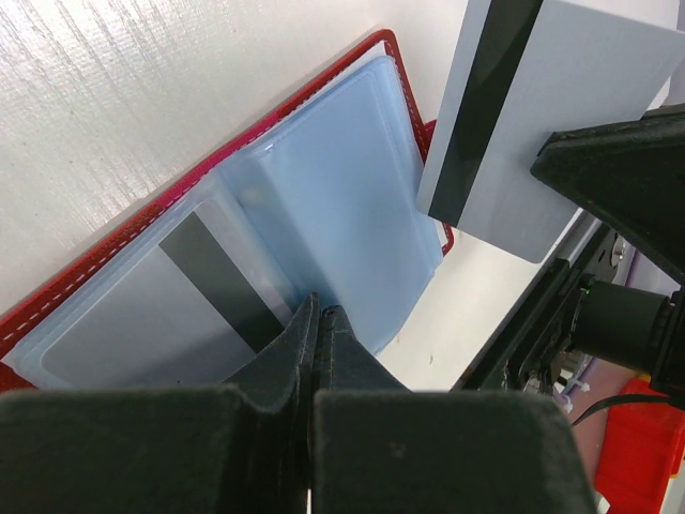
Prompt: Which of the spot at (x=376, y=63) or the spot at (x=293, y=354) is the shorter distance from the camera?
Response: the spot at (x=293, y=354)

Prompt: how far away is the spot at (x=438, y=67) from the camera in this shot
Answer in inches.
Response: roughly 6.7 in

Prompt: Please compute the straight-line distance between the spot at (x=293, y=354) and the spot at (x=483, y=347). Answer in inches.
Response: roughly 8.6 in

